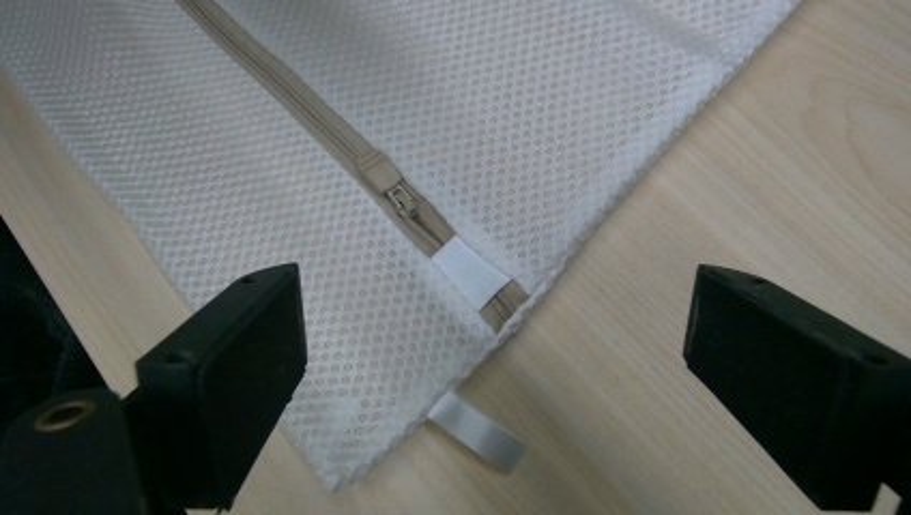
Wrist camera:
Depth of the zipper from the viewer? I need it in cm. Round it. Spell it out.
Seventeen centimetres

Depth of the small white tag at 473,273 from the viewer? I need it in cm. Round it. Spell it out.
Sixteen centimetres

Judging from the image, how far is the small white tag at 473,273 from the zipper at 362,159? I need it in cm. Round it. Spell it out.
Six centimetres

